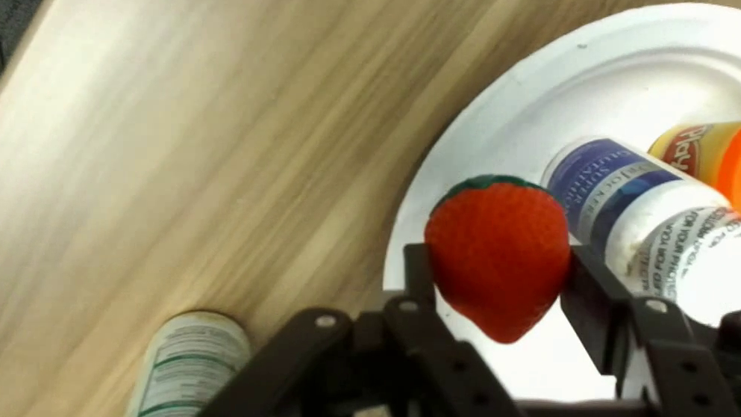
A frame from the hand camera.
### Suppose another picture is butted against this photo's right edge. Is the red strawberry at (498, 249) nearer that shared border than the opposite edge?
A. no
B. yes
B. yes

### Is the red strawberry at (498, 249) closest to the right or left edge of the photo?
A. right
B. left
A. right

